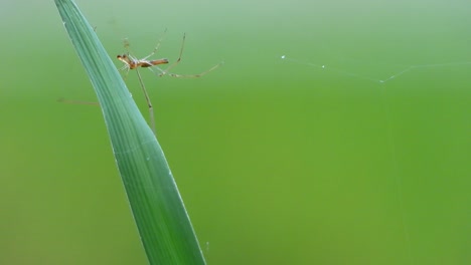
> need width of the slender long-legged spider
1.4 cm
> camera to the slender long-legged spider distance pls
10.2 cm
